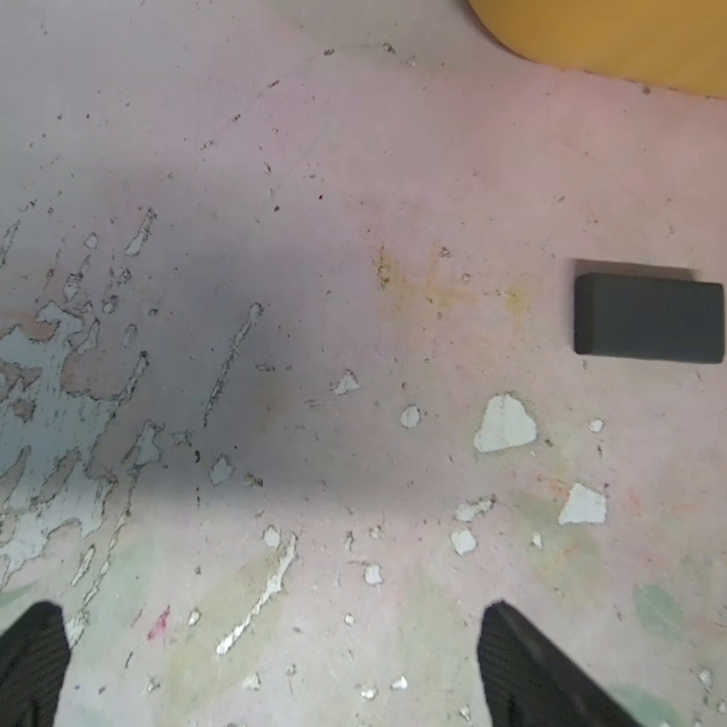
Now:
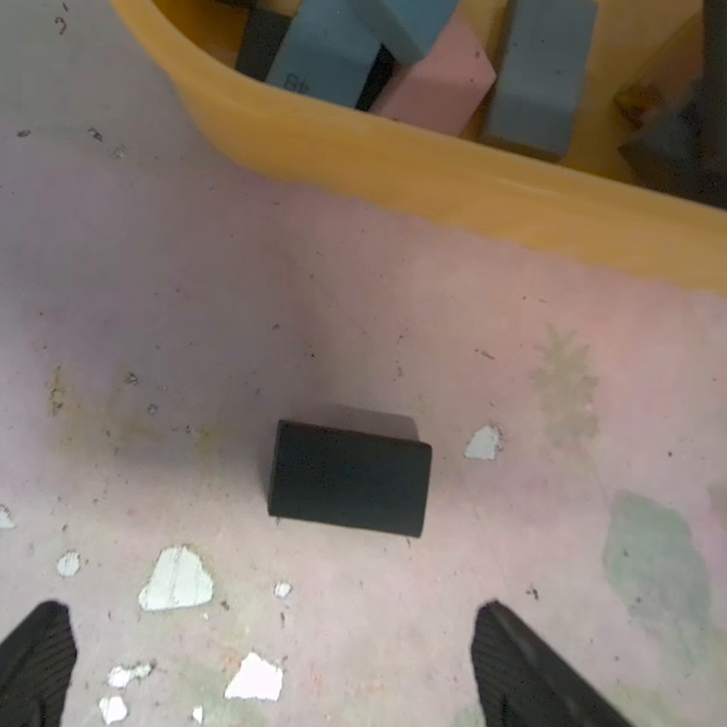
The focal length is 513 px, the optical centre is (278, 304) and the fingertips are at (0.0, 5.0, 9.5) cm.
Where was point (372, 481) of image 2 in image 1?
[675, 317]
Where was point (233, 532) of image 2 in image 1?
[548, 379]
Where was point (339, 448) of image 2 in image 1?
[644, 289]
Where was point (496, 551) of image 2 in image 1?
out of view
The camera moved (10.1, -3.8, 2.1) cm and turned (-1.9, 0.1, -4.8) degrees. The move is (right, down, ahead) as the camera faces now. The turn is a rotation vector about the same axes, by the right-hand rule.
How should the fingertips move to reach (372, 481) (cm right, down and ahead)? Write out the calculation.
Match in image 1: (675, 317)
Lens distortion: small
With the camera's turn undone = (675, 317) rotated by (1.9, -0.1, 4.8) degrees = (671, 333)
Parallax in x = 671 - 372 = 299 px
Pixels from centre = 671 - 278 = 393 px
Depth = (focal length × move right - pixels from centre × move ahead) / parallax = (513 × 10.1 - 393 × 2.1) / 299 = (5181.3 - 825.3) / 299 = 4356 / 299 = 14.6 cm
Right of the camera ≈ 2.7 cm
Down from the camera ≈ 4.7 cm
From the fingertips = (right, down, depth) - fingertips = (2.7, 4.7, 14.6) - (0.0, 5.0, 9.5) = (2.7, -0.3, 5.1) cm
If I closed now, would that point be between the fingertips? no
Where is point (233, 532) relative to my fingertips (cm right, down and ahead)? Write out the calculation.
Match in image 1: (548, 379)
Lens distortion: small
With the camera's turn undone = (548, 379) rotated by (1.9, -0.1, 4.8) degrees = (539, 384)
Parallax in x = 539 - 233 = 306 px
Pixels from centre = 539 - 278 = 261 px
Depth = (focal length × move right - pixels from centre × move ahead) / parallax = (513 × 10.1 - 261 × 2.1) / 306 = (5181.3 - 548.1) / 306 = 4633.2 / 306 = 15.1 cm
Right of the camera ≈ -1.3 cm
Down from the camera ≈ 6.3 cm
From the fingertips = (right, down, depth) - fingertips = (-1.3, 6.3, 15.1) - (0.0, 5.0, 9.5) = (-1.3, 1.3, 5.6) cm
If I closed now, would that point be between the fingertips? no
